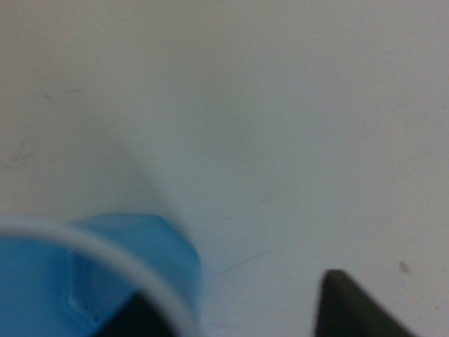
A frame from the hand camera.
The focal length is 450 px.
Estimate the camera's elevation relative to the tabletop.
Approximately 6.2 inches.
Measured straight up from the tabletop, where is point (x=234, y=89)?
Approximately 0.0 inches.
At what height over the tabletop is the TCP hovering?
Approximately 1.6 inches.
